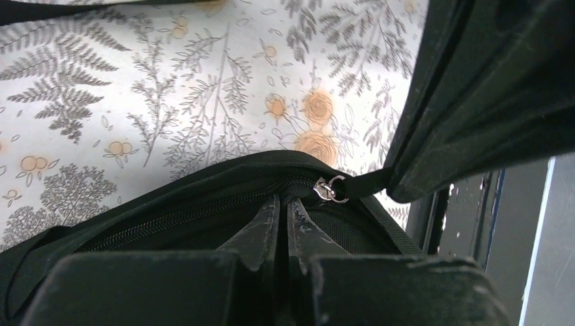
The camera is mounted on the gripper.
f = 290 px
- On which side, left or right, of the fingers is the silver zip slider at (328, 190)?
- Right
